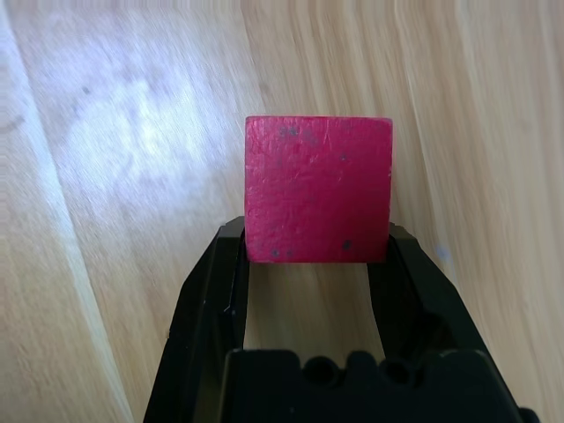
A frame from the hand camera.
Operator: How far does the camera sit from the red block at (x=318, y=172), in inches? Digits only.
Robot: 3.8
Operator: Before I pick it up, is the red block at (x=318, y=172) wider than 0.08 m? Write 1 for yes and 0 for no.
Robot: 0
